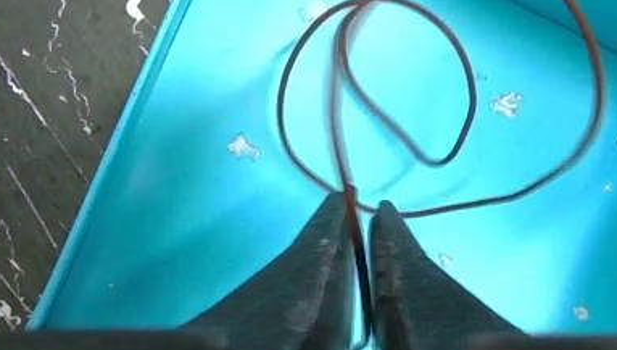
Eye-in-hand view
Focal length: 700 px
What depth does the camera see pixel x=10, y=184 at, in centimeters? About 21.7 centimeters.
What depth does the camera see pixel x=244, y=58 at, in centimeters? About 22.1 centimeters.
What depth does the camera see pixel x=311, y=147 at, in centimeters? About 22.5 centimeters.
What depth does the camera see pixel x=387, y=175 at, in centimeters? About 22.9 centimeters.
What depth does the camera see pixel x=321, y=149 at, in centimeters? About 22.6 centimeters.
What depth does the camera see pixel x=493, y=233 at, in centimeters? About 23.5 centimeters.
